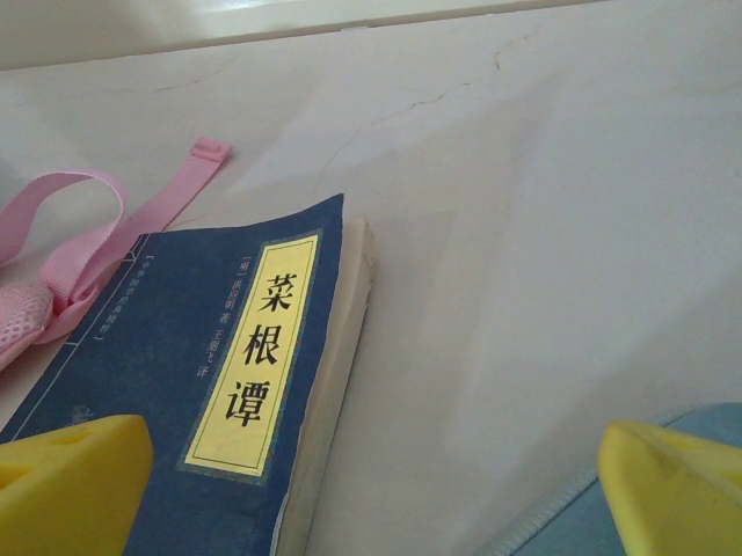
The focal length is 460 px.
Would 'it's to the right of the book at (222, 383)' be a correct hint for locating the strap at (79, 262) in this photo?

no

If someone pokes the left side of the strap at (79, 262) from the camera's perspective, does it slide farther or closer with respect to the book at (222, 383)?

closer

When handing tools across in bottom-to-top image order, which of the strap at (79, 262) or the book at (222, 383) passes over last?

the strap

